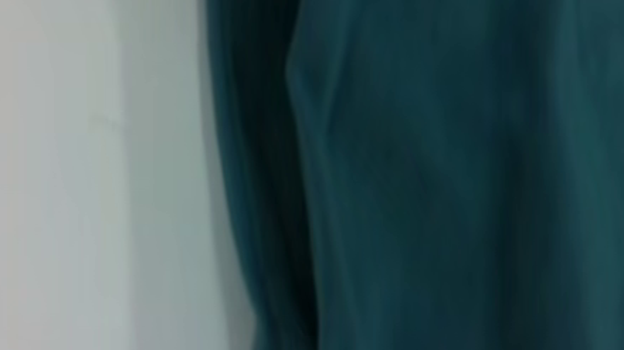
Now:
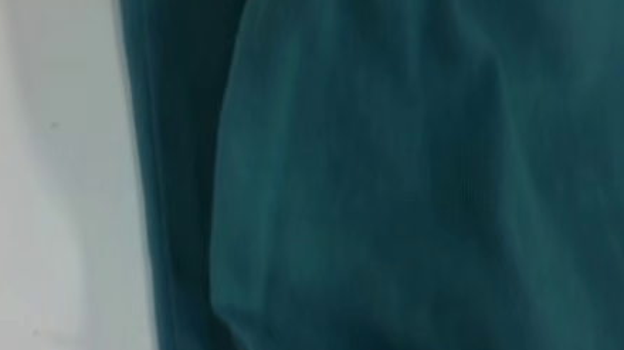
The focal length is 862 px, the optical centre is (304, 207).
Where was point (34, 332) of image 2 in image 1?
[87, 128]
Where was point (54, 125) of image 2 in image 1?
out of view
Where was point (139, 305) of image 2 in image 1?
[187, 120]
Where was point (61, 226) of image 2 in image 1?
[118, 30]
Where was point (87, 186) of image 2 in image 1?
out of view
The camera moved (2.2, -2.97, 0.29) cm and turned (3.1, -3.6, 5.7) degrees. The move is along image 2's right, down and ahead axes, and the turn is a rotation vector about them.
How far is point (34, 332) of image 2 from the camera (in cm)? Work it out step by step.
Same point in image 1: (87, 128)
Lens distortion: small
Corrected for the turn = (87, 128) rotated by (-3.1, 3.6, -5.7) degrees = (140, 194)
Parallax in y = 194 − 332 = -138 px
Pixels from centre = 194 − 207 = -13 px
Depth = (focal length × move down − pixels from centre × move ahead) ÷ parallax = (862 × (-2.97) − (-13) × 0.29) ÷ (-138) = (-2560.14 − (-3.77)) ÷ (-138) = -2556.37 ÷ (-138) = 18.5 cm
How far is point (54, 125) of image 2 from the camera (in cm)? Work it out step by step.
Same point in image 1: out of view, so can't triangulate
Depth ≈ 20.0 cm
